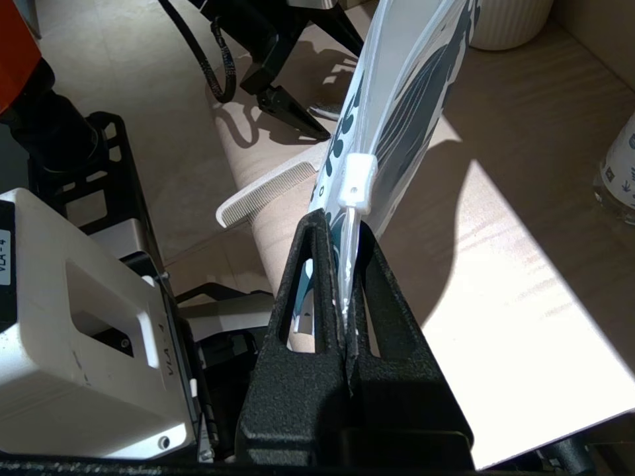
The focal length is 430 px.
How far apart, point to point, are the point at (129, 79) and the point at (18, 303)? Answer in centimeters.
roughly 191.7 centimeters
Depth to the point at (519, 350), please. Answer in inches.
roughly 11.9 inches
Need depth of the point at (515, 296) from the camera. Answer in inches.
roughly 12.6 inches
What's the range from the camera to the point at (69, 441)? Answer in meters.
roughly 0.328 meters
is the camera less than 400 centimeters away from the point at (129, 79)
yes
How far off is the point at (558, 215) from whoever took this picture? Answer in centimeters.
roughly 34.3 centimeters
